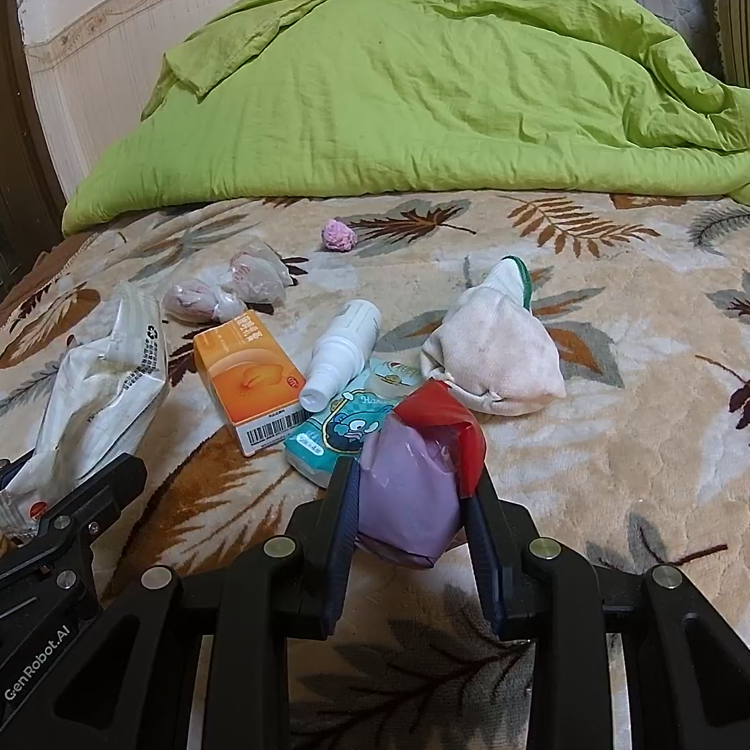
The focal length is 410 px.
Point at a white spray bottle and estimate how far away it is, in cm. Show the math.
Location: (340, 354)
Edges: (315, 344), (363, 369)
Size in pixels = sqrt((363 - 315)**2 + (369 - 344)**2) = 54 px
Real size ~ 2.9 cm
Depth = focal length * real size / size in pixels = 410 * 2.9 / 54 = 22.0 cm
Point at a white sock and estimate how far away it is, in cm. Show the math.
Location: (495, 354)
Edges: (421, 373), (543, 326)
Size in pixels = sqrt((543 - 421)**2 + (373 - 326)**2) = 131 px
Real size ~ 6.4 cm
Depth = focal length * real size / size in pixels = 410 * 6.4 / 131 = 20.0 cm
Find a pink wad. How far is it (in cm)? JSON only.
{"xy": [338, 235], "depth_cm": 35.7}
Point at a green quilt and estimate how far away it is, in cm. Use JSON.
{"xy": [446, 85], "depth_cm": 47.2}
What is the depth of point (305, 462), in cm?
17.7
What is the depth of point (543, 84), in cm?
47.5
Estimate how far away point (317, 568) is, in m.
0.072
